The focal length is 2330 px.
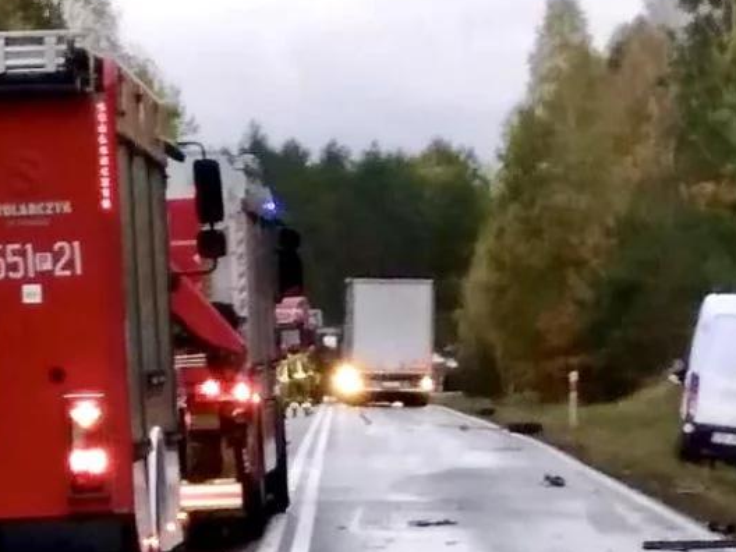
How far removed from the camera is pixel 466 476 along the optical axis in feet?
99.6

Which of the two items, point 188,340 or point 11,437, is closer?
point 11,437

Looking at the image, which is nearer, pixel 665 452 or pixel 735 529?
pixel 735 529

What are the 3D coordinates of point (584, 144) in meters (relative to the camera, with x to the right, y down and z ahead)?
(7.36, -4.47, 79.10)

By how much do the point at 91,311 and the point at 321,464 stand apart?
22.0 metres

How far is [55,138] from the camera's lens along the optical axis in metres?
11.7

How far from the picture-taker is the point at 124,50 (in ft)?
249

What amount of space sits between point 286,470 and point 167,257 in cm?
1021

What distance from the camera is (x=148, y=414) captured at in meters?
12.8

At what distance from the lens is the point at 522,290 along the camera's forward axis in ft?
261

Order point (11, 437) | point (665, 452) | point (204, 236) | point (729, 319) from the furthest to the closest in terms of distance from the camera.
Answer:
point (665, 452)
point (729, 319)
point (204, 236)
point (11, 437)

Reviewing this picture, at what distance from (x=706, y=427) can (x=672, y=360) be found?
30.3 m

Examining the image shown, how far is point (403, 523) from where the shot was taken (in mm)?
22543

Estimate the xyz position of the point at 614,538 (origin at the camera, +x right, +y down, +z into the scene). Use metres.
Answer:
(2.19, 2.34, 20.67)

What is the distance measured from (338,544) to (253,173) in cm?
466

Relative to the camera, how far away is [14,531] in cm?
1160

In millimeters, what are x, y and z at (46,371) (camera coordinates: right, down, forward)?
(-1600, 476, 11632)

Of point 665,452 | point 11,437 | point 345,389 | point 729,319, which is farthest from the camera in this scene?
point 345,389

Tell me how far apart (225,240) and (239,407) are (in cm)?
405

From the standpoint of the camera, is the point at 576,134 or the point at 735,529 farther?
the point at 576,134

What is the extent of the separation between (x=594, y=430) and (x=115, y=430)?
35211mm

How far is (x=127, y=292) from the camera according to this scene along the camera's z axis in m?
12.1

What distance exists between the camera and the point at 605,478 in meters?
29.8
